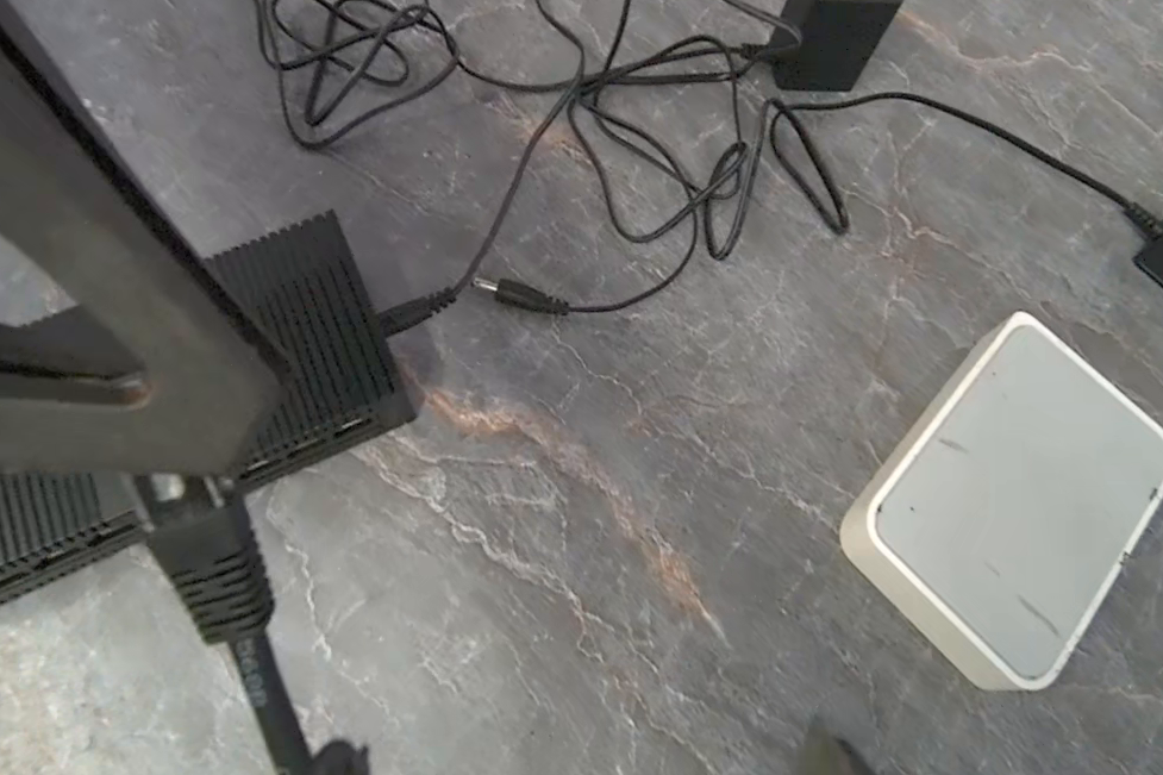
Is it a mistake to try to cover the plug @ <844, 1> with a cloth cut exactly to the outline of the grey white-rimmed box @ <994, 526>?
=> no
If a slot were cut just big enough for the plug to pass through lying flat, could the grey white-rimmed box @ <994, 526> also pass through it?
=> no
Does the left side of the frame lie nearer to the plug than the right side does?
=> no
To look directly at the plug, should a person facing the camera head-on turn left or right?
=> left
